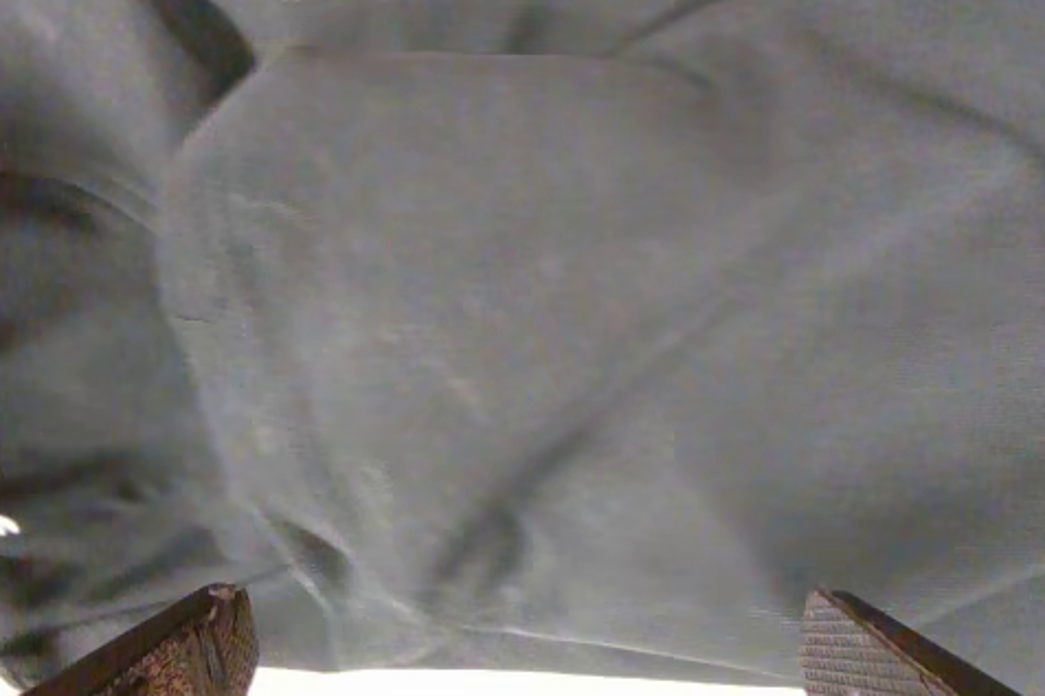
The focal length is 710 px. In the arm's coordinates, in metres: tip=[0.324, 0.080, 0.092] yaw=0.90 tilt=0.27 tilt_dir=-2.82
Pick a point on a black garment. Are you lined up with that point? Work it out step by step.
Black garment: at (536, 308)
Going straight down, the gripper lands at: (613, 390)
Gap right in the picture ~ -0.020 m
Gap up in the picture ~ 0.021 m
Picture right, in the arm's axes = (cos(yaw), sin(yaw)) = (cos(0.90), sin(0.90)) = (0.622, 0.783)
Picture up, in the arm's axes = (-sin(yaw), cos(yaw)) = (-0.783, 0.622)
Move = gap right * picture right + gap up * picture up = -0.020 * (0.622, 0.783) + 0.021 * (-0.783, 0.622) = (-0.029, -0.003) m
Target = tip + move = (0.324, 0.080) + (-0.029, -0.003) = (0.295, 0.077) m
Distance to move = sqrt((-0.029)**2 + (-0.003)**2) = 0.029 m
Lined up (within 0.02 m)? 0.029 >= 0.02, so no
